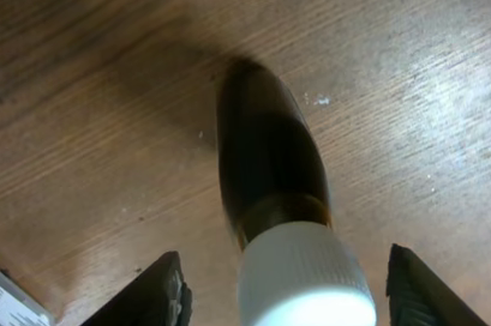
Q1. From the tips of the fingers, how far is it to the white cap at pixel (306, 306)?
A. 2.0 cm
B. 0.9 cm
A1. A.

